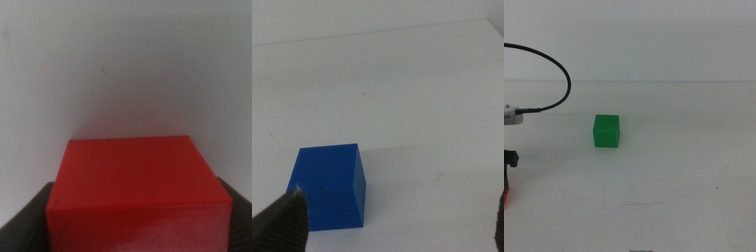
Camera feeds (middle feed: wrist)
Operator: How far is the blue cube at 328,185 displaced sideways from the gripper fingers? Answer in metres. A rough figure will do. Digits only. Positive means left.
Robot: +0.05
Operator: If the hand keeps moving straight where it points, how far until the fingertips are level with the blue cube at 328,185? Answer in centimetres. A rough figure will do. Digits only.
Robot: 11
